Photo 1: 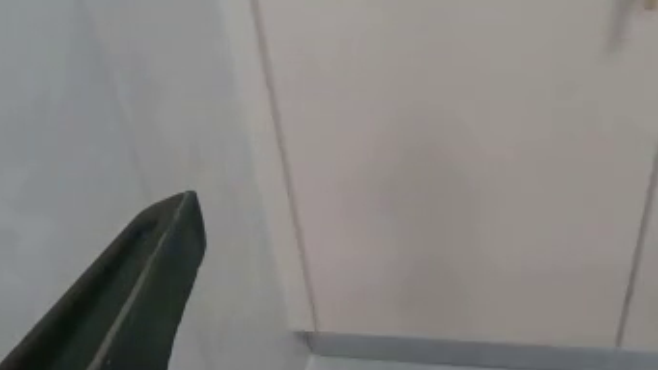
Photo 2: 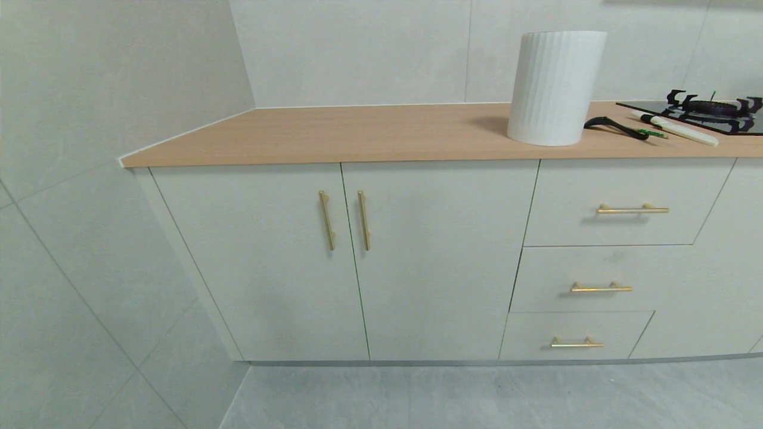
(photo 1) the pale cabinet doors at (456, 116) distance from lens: 0.674 m.
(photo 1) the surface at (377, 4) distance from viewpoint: 0.629 m.
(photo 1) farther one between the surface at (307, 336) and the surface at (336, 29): The surface at (307, 336).
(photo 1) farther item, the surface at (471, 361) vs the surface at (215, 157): The surface at (471, 361).
